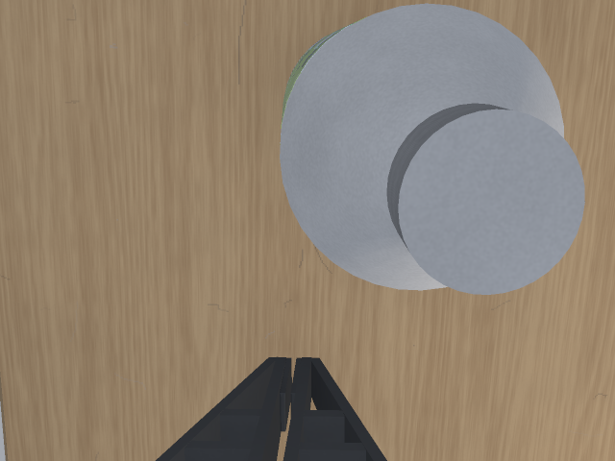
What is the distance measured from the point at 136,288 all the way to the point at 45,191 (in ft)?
0.18

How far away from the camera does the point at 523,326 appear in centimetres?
31.6

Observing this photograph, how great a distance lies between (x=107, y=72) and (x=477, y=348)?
0.661 feet

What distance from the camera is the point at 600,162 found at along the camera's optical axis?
0.30 meters

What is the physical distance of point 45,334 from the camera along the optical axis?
310 mm

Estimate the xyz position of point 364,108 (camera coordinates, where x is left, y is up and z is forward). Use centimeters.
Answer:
(-1.1, 2.4, 13.7)

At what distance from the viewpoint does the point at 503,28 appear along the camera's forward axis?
0.510 feet

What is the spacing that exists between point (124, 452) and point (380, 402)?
121 mm

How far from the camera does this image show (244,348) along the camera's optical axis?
0.32 metres

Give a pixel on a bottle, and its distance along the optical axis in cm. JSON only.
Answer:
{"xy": [451, 173], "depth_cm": 10.7}

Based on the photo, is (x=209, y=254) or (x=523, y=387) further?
(x=523, y=387)

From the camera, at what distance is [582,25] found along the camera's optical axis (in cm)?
28.3

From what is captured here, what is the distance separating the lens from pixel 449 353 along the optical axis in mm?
318

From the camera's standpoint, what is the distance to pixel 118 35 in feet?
0.92

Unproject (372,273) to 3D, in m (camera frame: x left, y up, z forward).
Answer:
(-0.015, -0.010, 0.163)

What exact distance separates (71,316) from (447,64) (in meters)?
0.23
